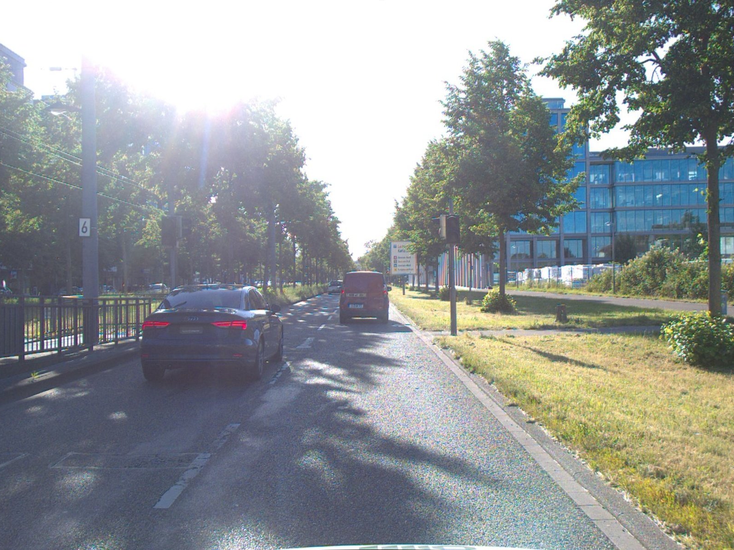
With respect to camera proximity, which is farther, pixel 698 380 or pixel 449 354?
pixel 449 354

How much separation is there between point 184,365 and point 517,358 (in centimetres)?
635

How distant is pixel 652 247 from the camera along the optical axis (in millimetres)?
42615

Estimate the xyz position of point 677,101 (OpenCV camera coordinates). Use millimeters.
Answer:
(5480, -2924, 12971)

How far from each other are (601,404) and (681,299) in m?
32.1

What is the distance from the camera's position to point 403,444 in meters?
7.12

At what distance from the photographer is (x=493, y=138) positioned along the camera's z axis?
3194 cm

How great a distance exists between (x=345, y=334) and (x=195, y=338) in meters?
12.1

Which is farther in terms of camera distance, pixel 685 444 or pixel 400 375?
pixel 400 375

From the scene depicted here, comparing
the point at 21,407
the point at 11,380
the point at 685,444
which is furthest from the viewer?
the point at 11,380

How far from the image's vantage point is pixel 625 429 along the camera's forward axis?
277 inches

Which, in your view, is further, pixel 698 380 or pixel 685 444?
pixel 698 380

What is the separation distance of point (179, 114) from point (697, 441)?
1673 cm

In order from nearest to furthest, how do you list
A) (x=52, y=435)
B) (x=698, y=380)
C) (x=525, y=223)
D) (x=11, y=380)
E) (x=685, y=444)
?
(x=685, y=444) < (x=52, y=435) < (x=11, y=380) < (x=698, y=380) < (x=525, y=223)

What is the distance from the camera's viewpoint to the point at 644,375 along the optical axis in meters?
11.7

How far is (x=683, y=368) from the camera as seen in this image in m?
12.7

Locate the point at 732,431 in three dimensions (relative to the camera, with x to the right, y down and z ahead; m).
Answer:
(3.62, 1.48, 7.28)

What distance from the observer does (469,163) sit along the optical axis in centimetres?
3148

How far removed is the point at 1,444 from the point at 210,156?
14.6m

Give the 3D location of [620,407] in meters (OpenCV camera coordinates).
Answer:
(2.86, 1.43, 8.32)

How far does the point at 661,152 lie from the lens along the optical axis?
14236 mm

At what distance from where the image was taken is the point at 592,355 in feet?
47.4

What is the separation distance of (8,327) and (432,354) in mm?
8095
